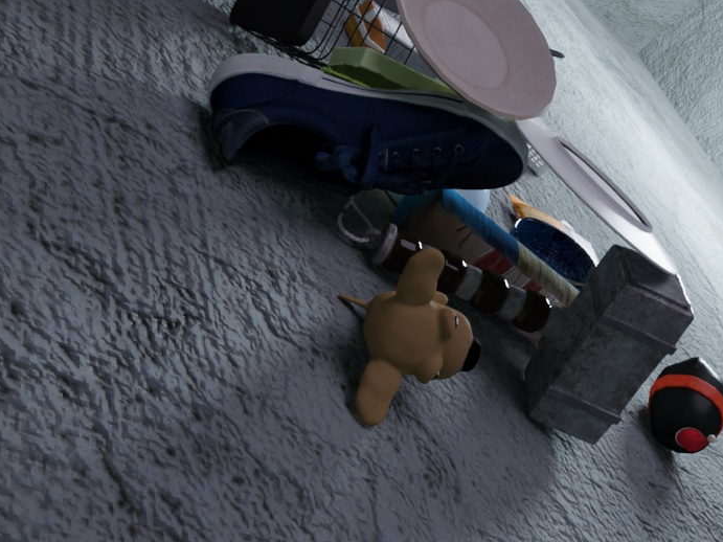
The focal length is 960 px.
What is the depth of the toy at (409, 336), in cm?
73.8
